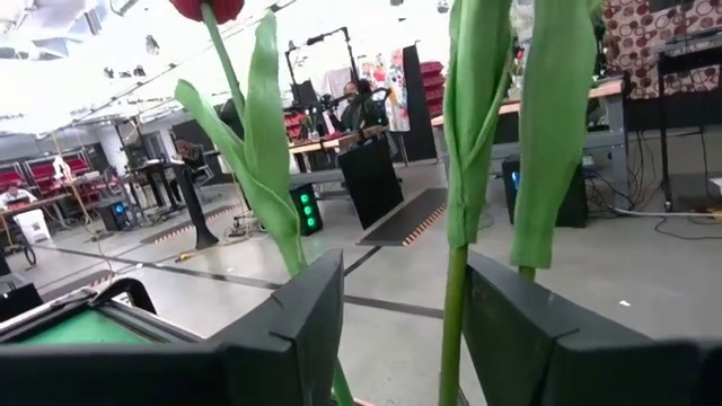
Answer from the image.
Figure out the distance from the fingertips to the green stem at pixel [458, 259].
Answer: Approx. 0.8 inches
